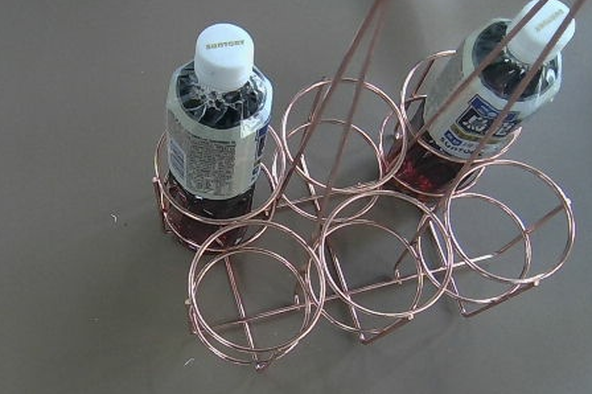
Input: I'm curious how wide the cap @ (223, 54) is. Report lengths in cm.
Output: Somewhere near 3.0 cm.
